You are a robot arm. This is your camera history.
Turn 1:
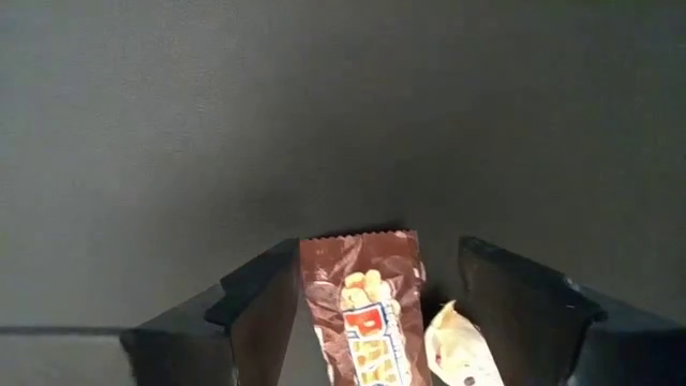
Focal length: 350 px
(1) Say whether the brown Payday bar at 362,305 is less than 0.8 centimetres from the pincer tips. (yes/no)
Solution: No.
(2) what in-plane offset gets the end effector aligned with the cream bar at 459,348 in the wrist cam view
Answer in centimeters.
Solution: right 3.1, then down 4.0
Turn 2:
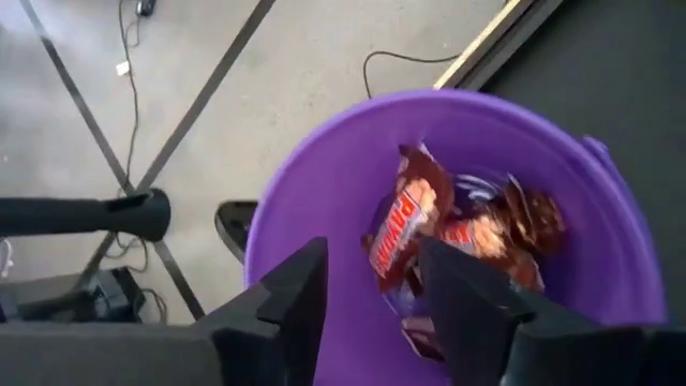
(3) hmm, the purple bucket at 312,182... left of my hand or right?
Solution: left
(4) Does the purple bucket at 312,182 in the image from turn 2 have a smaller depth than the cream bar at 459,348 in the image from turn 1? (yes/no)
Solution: No.
